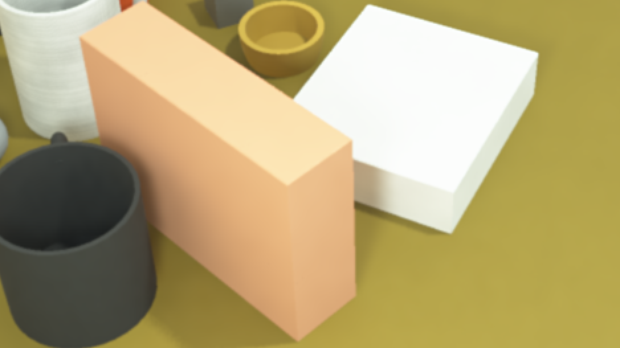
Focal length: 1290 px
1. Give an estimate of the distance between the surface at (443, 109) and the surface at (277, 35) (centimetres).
roughly 17.7 cm
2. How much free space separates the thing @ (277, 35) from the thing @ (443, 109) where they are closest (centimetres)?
roughly 2.2 cm
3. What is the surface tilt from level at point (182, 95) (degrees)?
roughly 0 deg
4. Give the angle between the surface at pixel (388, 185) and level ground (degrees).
roughly 90 deg
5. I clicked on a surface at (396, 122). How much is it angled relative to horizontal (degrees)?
roughly 0 deg
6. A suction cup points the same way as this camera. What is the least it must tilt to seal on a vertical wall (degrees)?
roughly 45 deg
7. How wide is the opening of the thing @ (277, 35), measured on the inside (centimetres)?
roughly 5.4 cm
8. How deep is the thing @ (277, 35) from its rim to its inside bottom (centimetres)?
roughly 2.3 cm
